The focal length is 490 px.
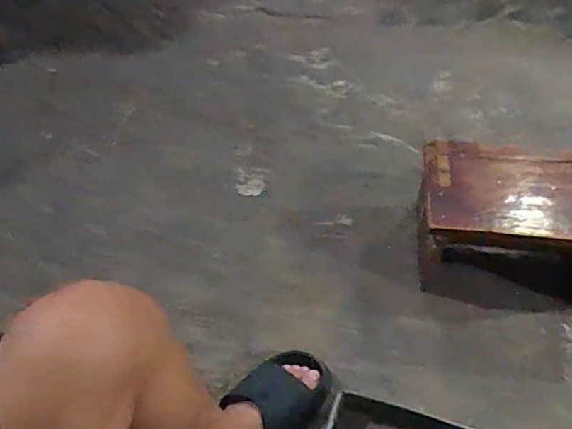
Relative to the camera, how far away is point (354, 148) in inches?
48.31

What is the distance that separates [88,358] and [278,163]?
888mm

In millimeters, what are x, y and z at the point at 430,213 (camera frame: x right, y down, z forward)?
(245, -2, 828)

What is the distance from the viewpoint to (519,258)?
931 mm

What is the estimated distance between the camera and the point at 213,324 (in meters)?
0.891

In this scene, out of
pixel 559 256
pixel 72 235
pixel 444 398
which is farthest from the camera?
pixel 72 235

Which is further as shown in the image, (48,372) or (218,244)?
(218,244)

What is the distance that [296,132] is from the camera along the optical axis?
4.154ft

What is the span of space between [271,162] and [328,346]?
1.710ft

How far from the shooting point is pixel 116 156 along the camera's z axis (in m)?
1.338

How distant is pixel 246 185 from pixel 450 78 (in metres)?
0.677

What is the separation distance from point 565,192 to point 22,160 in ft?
4.300

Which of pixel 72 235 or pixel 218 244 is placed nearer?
pixel 218 244

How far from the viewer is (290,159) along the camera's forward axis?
1.220 m

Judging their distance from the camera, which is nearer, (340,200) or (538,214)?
(538,214)

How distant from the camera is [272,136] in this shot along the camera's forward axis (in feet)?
4.150

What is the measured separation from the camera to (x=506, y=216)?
0.807 meters

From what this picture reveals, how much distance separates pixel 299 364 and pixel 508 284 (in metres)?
0.428

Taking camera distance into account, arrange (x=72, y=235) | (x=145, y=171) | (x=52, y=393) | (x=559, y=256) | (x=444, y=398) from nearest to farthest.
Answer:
(x=52, y=393) < (x=444, y=398) < (x=559, y=256) < (x=72, y=235) < (x=145, y=171)

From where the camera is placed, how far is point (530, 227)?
0.799 meters

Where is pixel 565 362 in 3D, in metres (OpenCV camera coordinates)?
(0.468, 0.247, 0.813)

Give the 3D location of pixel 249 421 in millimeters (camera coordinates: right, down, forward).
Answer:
(-50, 282, 672)

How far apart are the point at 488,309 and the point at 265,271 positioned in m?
0.424
